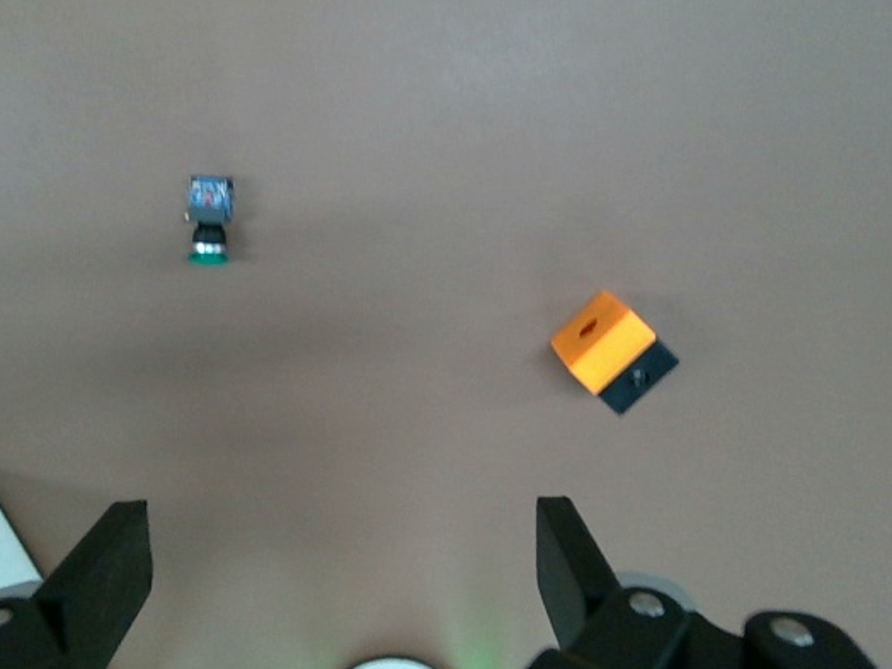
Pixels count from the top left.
If the camera pans steadily, which direction, right or left, keeps the orange cube near <611, 353> in view the longest?

right

If this photo were printed and then turned round through a full circle, which side would the orange cube near <611, 353> be on, right or left?

right

